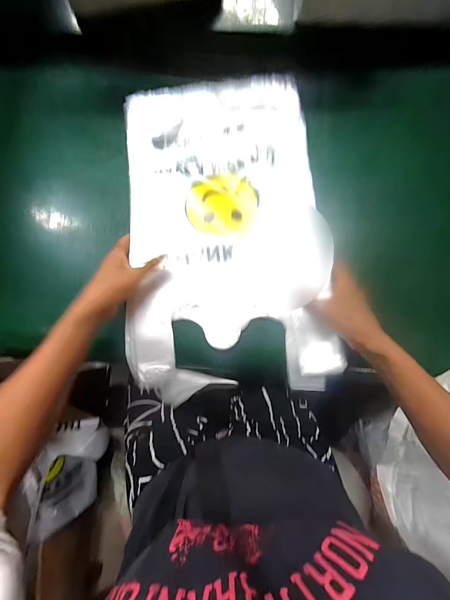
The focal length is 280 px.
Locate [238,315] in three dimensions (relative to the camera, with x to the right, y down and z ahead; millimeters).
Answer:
(20, 23, 423)

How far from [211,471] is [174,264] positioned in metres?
0.30

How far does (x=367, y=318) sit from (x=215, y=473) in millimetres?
283

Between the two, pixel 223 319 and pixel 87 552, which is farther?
pixel 87 552

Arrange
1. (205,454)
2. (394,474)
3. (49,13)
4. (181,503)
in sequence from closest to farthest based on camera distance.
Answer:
(181,503), (205,454), (394,474), (49,13)

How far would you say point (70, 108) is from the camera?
20.17 inches

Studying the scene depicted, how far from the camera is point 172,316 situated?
43.3cm

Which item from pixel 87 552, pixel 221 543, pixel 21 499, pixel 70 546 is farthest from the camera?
pixel 21 499

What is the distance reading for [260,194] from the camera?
17.44 inches

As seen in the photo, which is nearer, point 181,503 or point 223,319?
point 181,503

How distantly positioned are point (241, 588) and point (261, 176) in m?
0.47

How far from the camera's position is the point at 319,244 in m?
0.41

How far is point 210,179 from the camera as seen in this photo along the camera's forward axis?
0.46m

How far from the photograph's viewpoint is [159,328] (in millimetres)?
427

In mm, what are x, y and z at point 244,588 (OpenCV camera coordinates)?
(13, 199, 191)

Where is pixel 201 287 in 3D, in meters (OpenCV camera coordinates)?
(-0.038, -0.020, 0.438)

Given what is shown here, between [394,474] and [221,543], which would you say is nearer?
[221,543]

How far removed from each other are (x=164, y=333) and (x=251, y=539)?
0.881ft

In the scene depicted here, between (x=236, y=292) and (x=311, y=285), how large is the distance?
0.370 feet

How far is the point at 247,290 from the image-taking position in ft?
1.41

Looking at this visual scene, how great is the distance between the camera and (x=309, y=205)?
0.44 metres

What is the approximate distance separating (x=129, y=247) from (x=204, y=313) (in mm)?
156

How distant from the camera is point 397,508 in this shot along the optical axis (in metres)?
0.42
